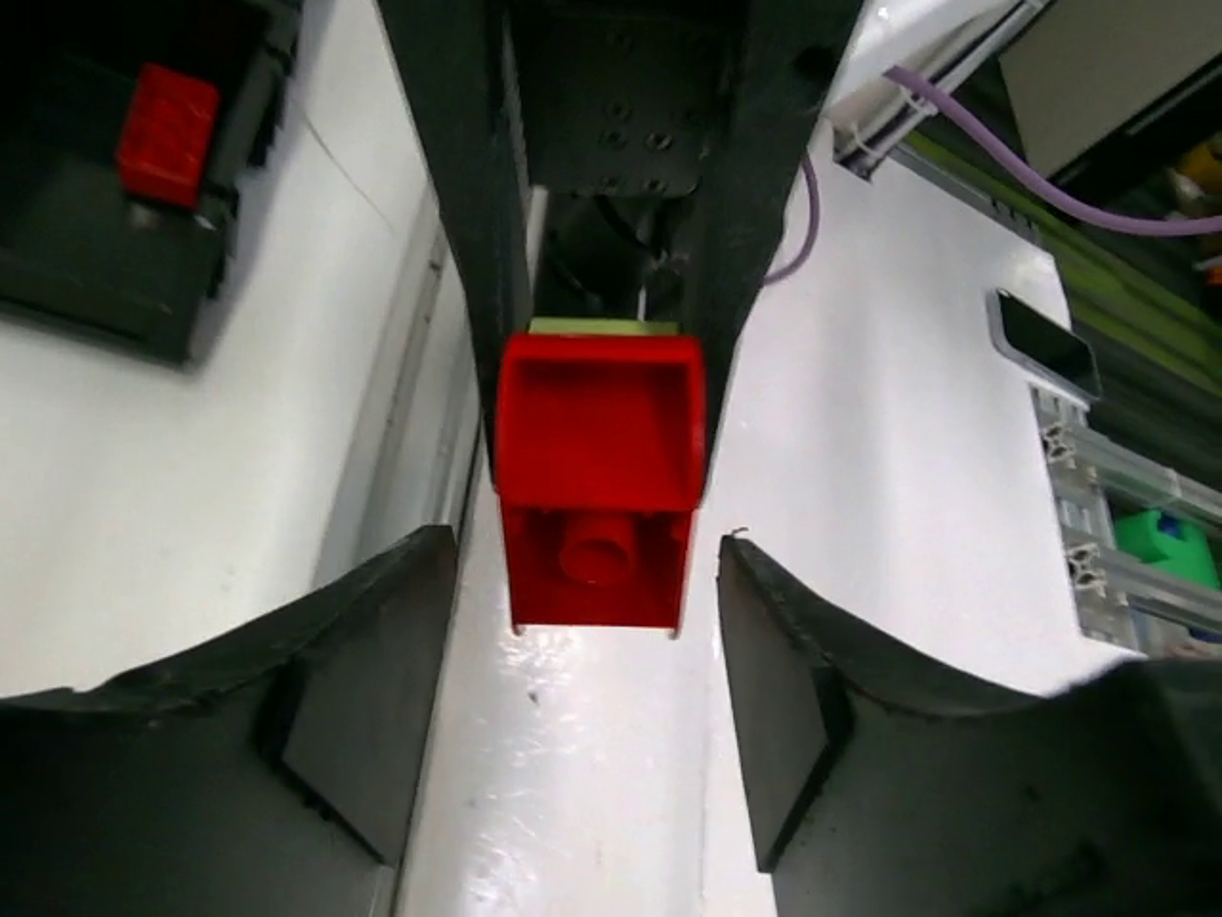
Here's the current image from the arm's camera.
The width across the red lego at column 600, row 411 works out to 3.4 centimeters.
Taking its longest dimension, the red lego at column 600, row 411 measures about 5.1 centimeters.
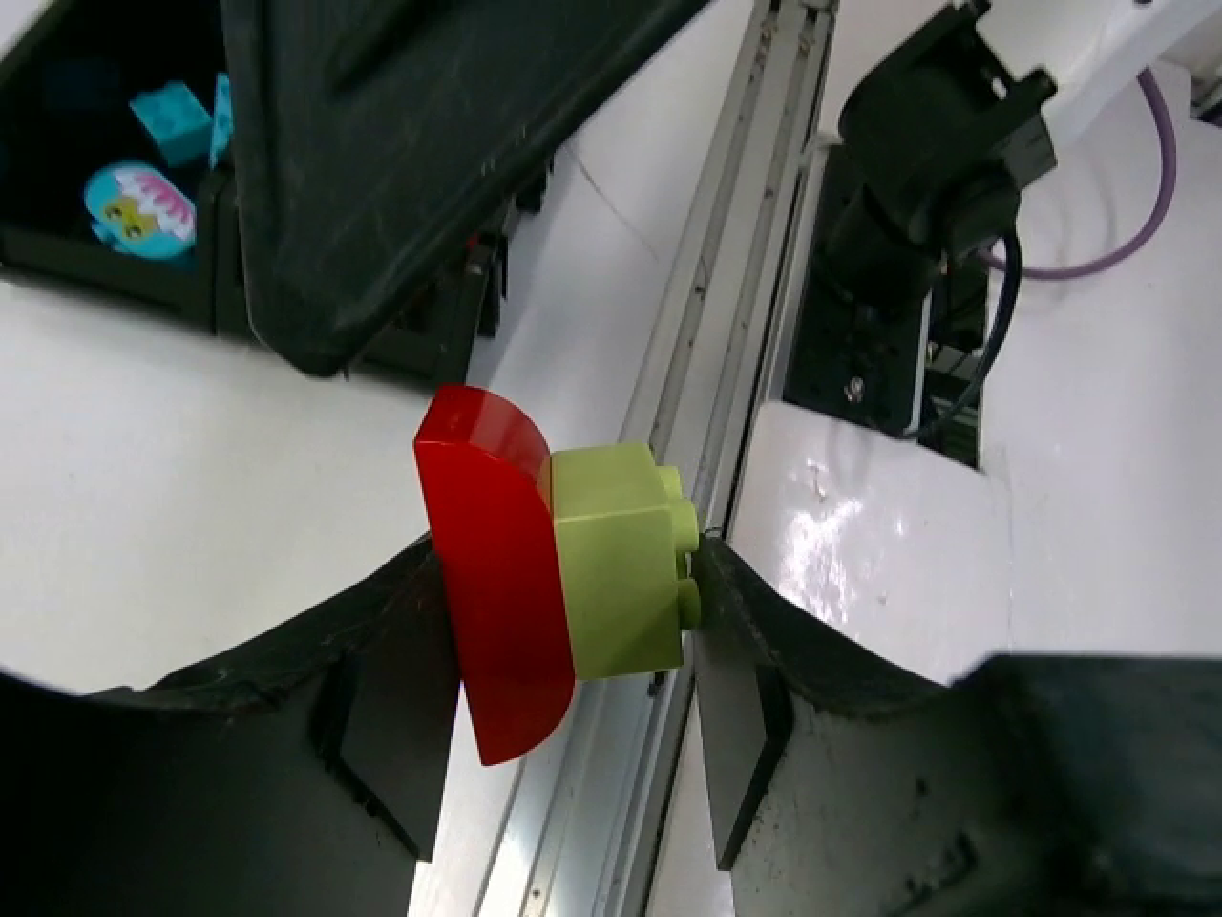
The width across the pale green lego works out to 2.4 centimeters.
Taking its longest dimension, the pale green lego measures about 4.1 centimeters.
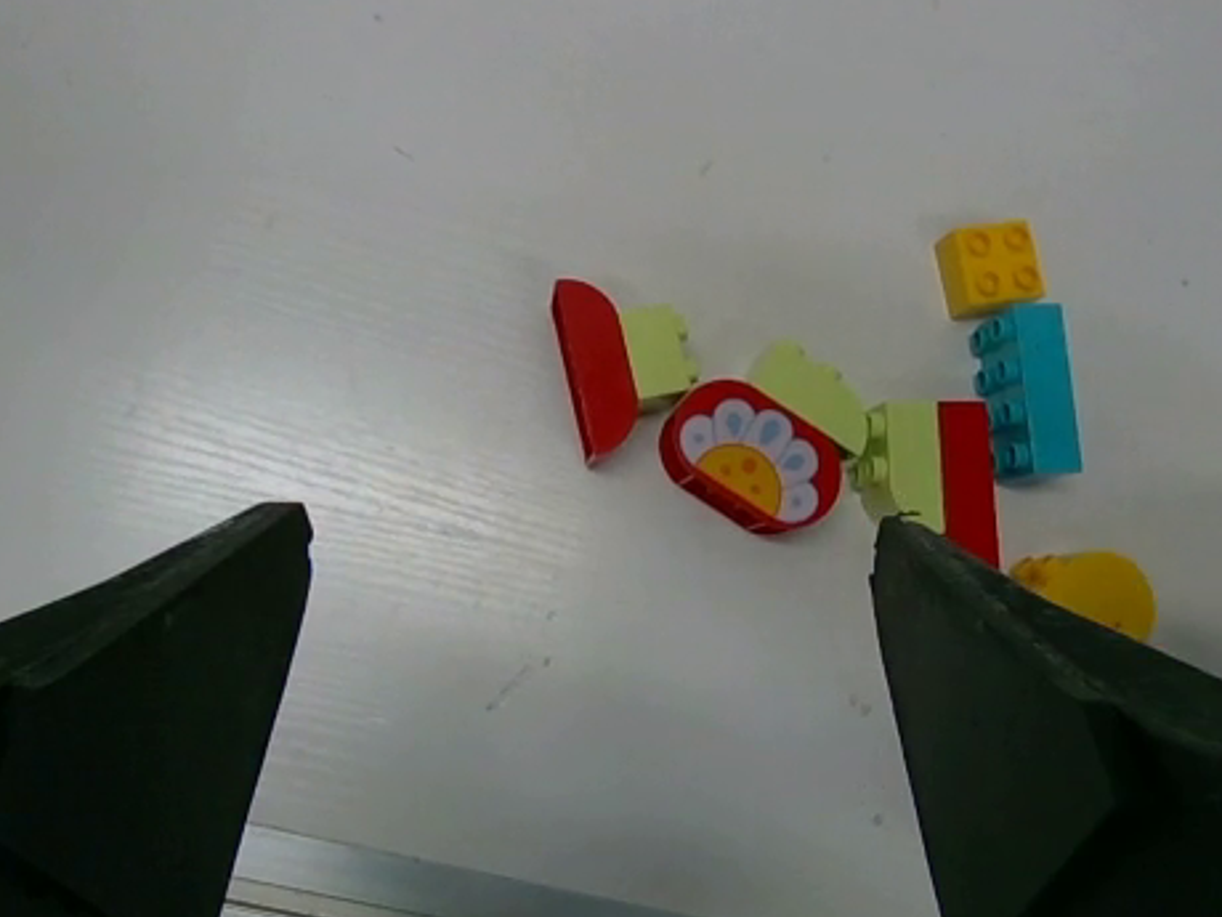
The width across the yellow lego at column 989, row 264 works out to 3.6 centimeters.
